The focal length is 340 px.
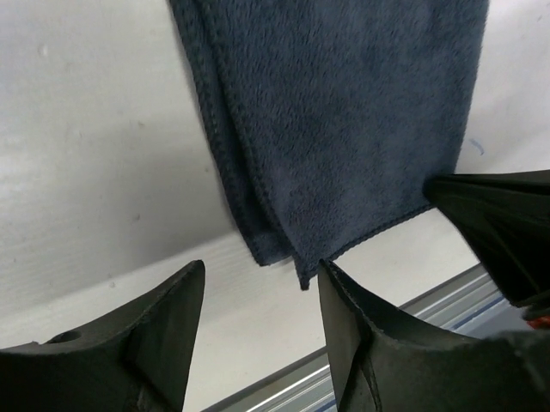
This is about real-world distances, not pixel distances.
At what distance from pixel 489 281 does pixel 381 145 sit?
0.252m

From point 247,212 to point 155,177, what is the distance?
44 millimetres

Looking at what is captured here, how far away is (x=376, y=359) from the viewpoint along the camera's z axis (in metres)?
0.067

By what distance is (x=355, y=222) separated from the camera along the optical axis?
0.192 metres

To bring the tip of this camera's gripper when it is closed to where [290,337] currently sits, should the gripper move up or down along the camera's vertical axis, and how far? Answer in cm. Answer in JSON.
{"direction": "down", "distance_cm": 6.6}

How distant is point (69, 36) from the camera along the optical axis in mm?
103

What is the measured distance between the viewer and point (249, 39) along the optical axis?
121 mm

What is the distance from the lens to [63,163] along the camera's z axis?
0.390 feet

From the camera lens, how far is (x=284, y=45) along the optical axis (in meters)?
0.127

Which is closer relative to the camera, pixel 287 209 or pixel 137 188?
pixel 137 188

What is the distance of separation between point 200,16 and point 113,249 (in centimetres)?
9.9

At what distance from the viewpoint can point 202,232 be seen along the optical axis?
0.159 meters

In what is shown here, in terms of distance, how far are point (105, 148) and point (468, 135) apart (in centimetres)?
21.0

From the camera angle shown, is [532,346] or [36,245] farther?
[36,245]

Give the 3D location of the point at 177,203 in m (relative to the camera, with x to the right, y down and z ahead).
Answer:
(-0.045, -0.002, 0.147)

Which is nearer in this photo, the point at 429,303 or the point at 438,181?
the point at 438,181

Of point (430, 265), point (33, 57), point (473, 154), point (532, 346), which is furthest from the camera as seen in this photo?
point (430, 265)

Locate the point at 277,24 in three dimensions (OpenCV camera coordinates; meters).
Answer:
(-0.001, -0.068, 0.123)

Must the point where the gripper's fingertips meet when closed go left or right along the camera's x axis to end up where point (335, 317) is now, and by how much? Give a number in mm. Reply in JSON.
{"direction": "right", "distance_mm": 26}

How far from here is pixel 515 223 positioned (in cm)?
16.1

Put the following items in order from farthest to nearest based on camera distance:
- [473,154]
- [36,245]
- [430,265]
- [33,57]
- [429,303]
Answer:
[429,303] > [430,265] > [473,154] > [36,245] > [33,57]

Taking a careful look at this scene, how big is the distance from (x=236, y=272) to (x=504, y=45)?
7.88 inches

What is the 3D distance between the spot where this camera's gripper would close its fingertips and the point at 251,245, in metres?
0.025

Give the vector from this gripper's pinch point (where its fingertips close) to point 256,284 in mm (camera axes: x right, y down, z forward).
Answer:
(-6, 19, 45)

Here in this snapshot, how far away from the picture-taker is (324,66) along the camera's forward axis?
0.456 ft

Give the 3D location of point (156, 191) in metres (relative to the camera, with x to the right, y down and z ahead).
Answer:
(-0.052, -0.007, 0.140)

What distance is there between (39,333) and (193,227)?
81 mm
